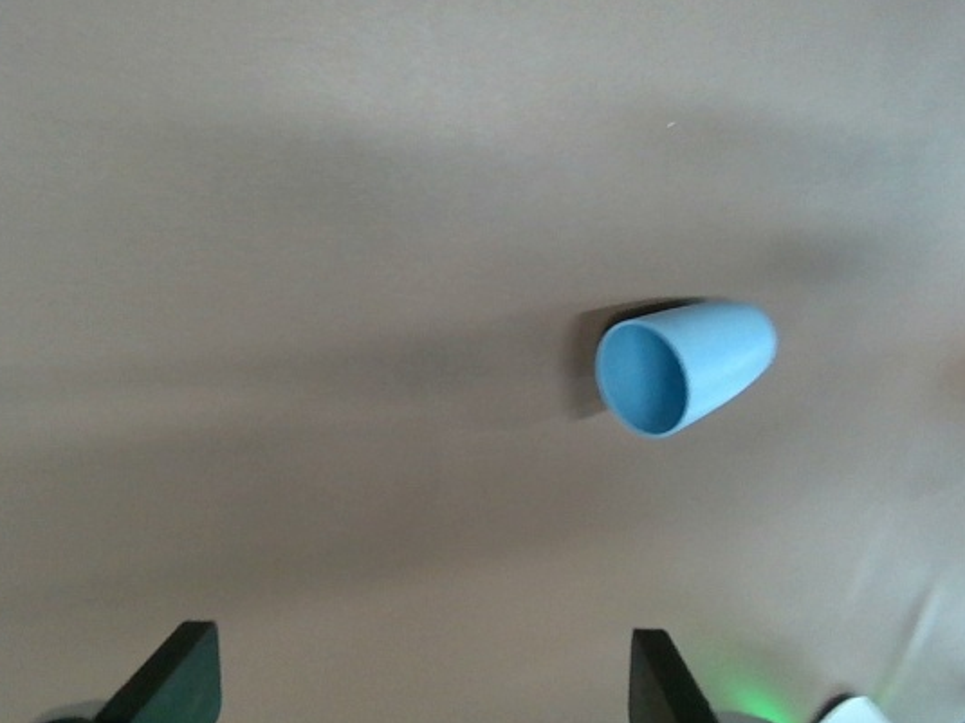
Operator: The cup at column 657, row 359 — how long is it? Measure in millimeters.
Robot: 122 mm.
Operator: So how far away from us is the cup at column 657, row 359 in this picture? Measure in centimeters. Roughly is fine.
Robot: 48 cm.
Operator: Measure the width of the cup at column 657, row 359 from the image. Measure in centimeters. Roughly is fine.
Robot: 7 cm.
